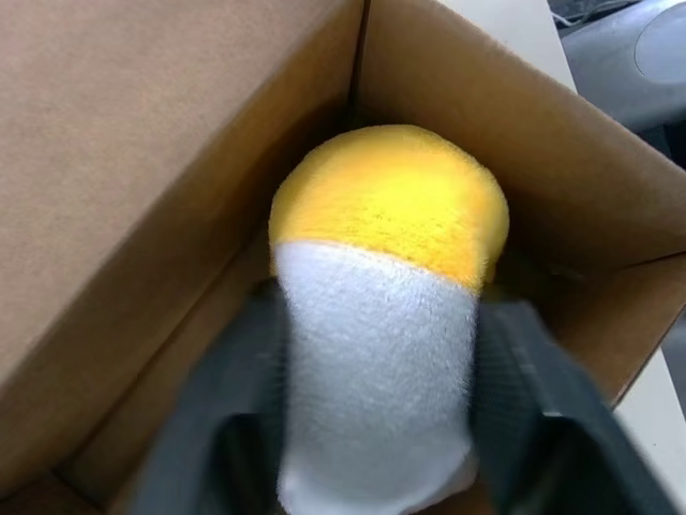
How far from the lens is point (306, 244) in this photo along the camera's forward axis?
0.08m

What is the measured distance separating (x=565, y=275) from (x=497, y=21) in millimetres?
90

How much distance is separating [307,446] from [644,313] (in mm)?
69

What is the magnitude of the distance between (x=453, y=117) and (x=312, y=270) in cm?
4.3

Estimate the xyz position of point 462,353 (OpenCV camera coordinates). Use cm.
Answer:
(2.2, 1.7, 7.7)

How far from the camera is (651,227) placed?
85mm

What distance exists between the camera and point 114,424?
11.8cm

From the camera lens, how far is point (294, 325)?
0.253 ft

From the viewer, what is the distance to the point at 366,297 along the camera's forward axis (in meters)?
0.07

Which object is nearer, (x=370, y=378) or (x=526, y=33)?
(x=370, y=378)

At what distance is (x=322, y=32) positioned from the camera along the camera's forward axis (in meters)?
0.08

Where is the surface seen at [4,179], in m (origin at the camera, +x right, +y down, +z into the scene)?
(-0.054, -0.013, 0.066)

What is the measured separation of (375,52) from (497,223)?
47mm

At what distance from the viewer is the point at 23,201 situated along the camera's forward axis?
0.07 m

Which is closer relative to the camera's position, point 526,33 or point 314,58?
point 314,58

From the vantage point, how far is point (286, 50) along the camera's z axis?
2.81 inches

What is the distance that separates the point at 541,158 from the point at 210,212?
6.7 cm

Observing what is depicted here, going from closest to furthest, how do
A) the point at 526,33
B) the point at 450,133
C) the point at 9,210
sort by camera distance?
the point at 9,210
the point at 450,133
the point at 526,33

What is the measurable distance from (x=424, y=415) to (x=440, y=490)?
0.055 feet

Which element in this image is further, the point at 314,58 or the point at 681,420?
the point at 681,420

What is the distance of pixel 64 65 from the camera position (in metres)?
0.07

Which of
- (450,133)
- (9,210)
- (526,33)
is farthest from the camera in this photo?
(526,33)

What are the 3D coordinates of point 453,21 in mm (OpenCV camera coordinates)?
(20, -43, 76)
